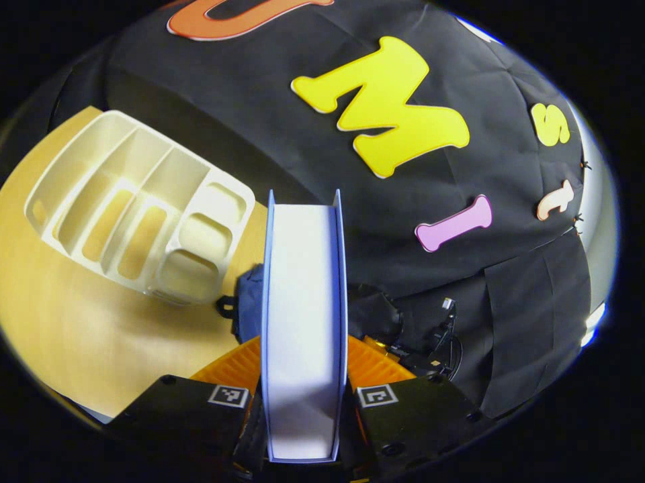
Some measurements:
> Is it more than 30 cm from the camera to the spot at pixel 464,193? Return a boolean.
True
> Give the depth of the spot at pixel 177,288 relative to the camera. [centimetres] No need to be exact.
~25 cm.
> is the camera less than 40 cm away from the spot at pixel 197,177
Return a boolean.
True
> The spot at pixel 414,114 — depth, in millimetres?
~345 mm.
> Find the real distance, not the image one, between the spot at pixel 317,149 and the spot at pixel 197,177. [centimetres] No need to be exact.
~28 cm.
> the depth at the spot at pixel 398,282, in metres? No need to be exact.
~0.76 m.
